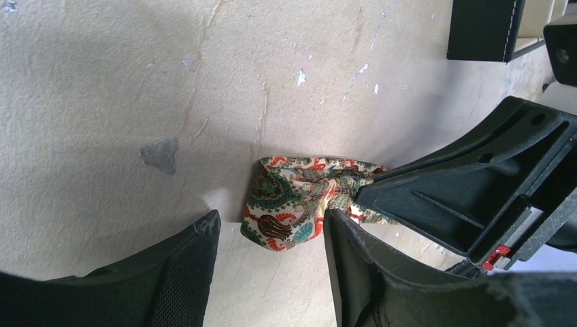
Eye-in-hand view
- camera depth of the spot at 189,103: 12.9 centimetres.
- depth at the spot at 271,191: 15.8 centimetres.
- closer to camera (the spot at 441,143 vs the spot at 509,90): The spot at 441,143.
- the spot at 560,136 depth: 15.4 centimetres.
